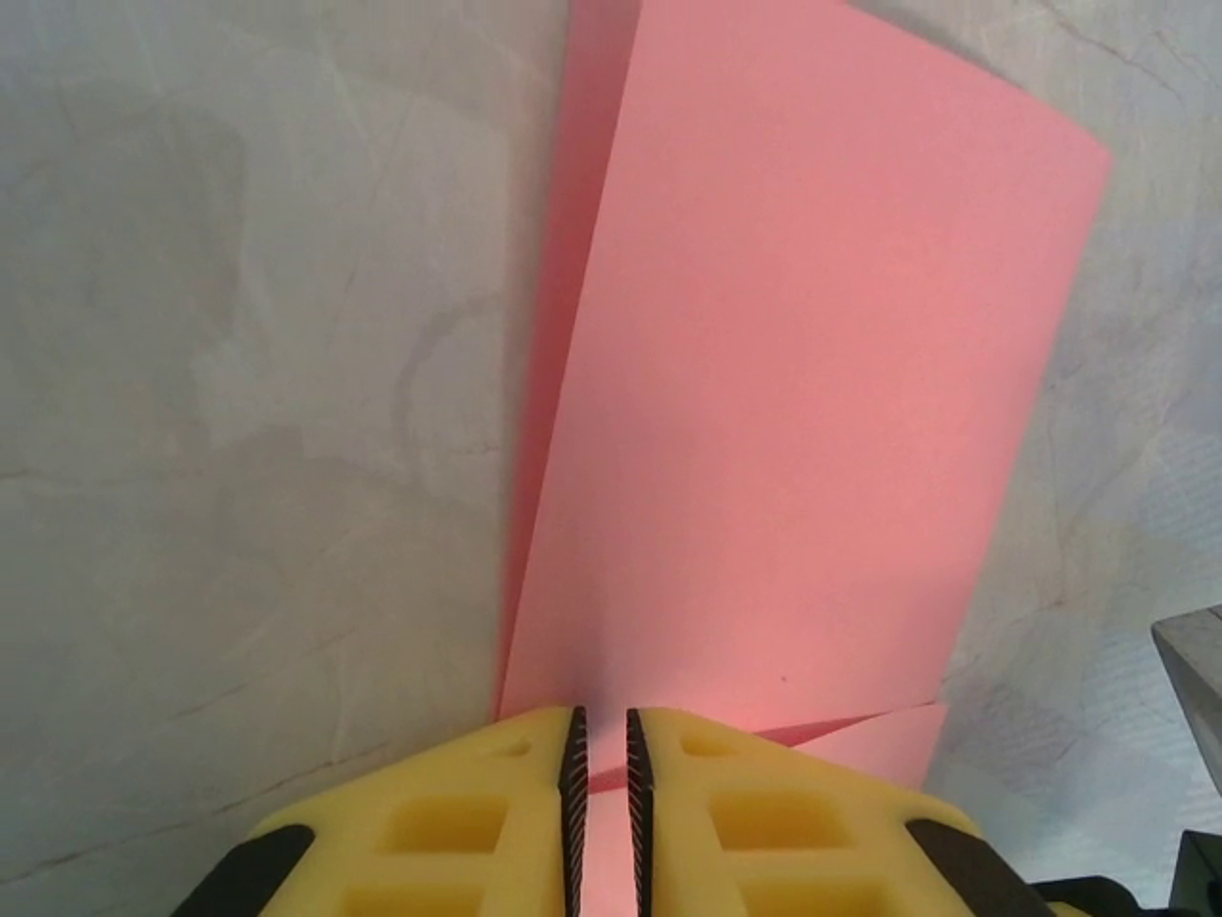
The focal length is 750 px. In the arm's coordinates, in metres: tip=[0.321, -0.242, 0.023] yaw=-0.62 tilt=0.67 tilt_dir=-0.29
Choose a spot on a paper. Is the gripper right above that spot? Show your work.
Paper: pixel (842, 228)
Going straight down, the gripper lands at: (588, 730)
Gap right in the picture: about 0.041 m
Gap up in the picture: about 0.063 m
Picture right, in the arm's axes = (cos(yaw), sin(yaw)) = (cos(-0.62), sin(-0.62)) = (0.814, -0.581)
Picture up, in the arm's axes = (-sin(yaw), cos(yaw)) = (0.581, 0.814)
Move = gap right * picture right + gap up * picture up = 0.041 * (0.814, -0.581) + 0.063 * (0.581, 0.814) = (0.070, 0.027) m
Target = tip + move = (0.321, -0.242) + (0.070, 0.027) = (0.391, -0.215) m
Length of the move = sqrt(0.070^2 + 0.027^2) = 0.075 m
Lined up (within 0.02 m)? 0.075 >= 0.02, so no
